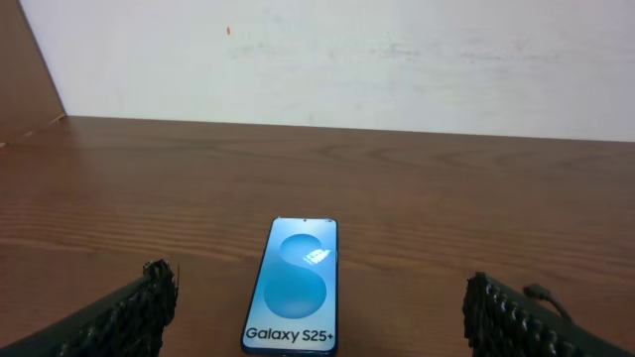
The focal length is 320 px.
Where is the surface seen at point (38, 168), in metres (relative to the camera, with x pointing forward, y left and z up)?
(0.470, 0.416, 0.016)

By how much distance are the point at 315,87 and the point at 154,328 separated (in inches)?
20.91

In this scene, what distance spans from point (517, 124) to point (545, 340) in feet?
2.066

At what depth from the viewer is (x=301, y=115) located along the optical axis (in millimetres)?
608

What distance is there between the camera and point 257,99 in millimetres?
598

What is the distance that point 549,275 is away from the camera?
0.318m

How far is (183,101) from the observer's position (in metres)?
0.609

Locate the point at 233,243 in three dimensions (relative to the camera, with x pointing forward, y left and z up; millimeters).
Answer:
(347, 93, -69)

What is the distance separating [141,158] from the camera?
504mm

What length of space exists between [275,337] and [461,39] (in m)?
0.521

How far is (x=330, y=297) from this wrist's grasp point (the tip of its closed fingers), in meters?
0.199

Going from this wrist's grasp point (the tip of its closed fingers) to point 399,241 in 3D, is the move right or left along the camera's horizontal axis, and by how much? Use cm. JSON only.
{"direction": "right", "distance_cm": 8.9}

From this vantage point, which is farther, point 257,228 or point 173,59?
point 173,59

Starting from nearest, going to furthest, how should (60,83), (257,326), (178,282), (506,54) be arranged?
(257,326)
(178,282)
(506,54)
(60,83)

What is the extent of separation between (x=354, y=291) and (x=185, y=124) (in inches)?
18.90

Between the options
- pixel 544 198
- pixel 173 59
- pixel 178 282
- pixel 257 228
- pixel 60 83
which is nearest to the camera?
pixel 178 282

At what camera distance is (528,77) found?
550mm

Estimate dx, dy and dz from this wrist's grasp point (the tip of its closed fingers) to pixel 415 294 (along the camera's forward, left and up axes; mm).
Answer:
(201, -89, -73)

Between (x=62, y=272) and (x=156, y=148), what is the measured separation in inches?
10.45

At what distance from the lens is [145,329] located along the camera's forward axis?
0.087m

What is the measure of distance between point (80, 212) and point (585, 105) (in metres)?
0.805

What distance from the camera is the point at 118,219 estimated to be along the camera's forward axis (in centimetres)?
37.6

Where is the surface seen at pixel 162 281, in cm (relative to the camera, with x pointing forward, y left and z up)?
(9.5, 4.7, -3.0)

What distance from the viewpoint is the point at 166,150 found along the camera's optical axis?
528mm

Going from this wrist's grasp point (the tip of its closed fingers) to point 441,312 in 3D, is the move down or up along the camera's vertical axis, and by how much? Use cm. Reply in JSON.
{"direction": "down", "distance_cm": 8.3}

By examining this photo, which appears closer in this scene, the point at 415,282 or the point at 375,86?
the point at 415,282

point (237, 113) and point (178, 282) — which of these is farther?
point (237, 113)
